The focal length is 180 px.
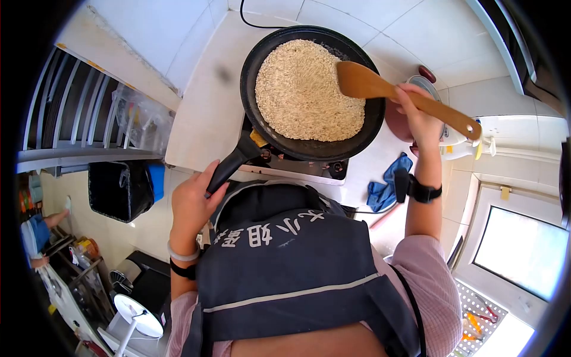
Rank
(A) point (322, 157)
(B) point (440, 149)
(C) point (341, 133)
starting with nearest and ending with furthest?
1. (A) point (322, 157)
2. (C) point (341, 133)
3. (B) point (440, 149)

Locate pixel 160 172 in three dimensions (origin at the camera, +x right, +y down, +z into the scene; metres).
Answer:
(-0.987, -0.076, 1.066)

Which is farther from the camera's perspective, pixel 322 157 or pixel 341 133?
pixel 341 133

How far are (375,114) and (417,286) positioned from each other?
374 millimetres

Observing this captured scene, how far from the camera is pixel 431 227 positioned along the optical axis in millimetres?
289

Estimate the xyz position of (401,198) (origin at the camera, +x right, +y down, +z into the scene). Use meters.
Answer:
(0.215, 0.030, 0.330)

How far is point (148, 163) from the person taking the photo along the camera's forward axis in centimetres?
85.8

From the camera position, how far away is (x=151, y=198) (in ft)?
3.069

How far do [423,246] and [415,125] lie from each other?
0.663 ft

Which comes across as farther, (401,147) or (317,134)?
(401,147)

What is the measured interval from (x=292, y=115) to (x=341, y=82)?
0.142 m

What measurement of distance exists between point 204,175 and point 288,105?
0.247 meters

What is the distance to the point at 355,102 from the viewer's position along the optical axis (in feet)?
1.355

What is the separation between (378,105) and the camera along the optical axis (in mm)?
386

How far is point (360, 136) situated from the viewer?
400 millimetres

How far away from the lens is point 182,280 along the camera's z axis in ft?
0.881

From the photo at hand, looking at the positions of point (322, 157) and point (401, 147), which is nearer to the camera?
point (322, 157)

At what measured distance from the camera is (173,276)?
0.272 metres

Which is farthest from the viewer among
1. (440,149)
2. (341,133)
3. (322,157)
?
(440,149)

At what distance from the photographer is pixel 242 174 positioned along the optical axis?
47.2 cm

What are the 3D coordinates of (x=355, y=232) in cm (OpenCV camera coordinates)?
(7.9, 6.6, 23.0)

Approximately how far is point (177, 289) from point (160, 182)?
1148mm

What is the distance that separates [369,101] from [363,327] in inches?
18.23
